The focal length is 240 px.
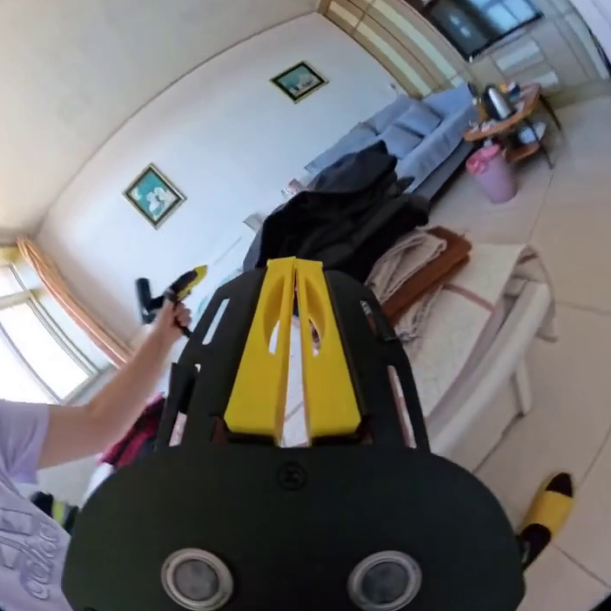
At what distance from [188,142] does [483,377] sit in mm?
3473

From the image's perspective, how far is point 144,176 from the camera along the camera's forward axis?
7.805 feet

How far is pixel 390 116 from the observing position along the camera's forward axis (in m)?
2.45

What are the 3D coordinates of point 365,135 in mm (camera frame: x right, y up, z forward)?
(766, 2083, 2496)

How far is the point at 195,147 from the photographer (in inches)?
96.06

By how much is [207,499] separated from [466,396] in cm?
47.1

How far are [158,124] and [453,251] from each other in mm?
3618

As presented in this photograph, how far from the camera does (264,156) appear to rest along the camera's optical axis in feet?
8.66

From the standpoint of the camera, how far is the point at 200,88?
7.293 feet

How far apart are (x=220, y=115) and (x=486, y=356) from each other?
3.51 meters

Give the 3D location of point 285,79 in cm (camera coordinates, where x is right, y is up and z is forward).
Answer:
(-24.9, 300.1, 236.9)

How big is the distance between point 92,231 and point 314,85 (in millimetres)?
3558

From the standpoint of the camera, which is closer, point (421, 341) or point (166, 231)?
point (421, 341)

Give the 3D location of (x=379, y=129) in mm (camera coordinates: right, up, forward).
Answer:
(954, 2184, 2469)

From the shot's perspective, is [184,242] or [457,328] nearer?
[457,328]

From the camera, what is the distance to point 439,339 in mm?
360

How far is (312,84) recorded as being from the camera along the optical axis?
245.3 centimetres

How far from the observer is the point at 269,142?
2.60m

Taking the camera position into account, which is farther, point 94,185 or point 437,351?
point 94,185

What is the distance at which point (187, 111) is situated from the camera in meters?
2.29

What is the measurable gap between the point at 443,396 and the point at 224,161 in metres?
3.18
